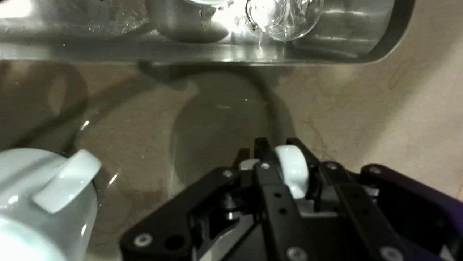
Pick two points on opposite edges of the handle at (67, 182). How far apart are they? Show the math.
Physical span ≈ 1.3 cm
Endpoints: (58, 173), (79, 193)
Span in pixels = √((79 − 58)² + (193 − 173)²) = 29 px
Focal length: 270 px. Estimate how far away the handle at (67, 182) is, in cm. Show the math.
Distance from the camera = focal length × physical span ÷ span in pixels = 270 × 1.3 ÷ 29 = 12.1 cm
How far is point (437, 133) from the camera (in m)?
0.222
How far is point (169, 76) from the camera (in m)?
0.172
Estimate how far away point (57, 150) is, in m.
0.176
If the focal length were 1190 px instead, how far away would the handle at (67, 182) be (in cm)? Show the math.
Distance from the camera = focal length × physical span ÷ span in pixels = 1190 × 1.3 ÷ 29 = 53.3 cm
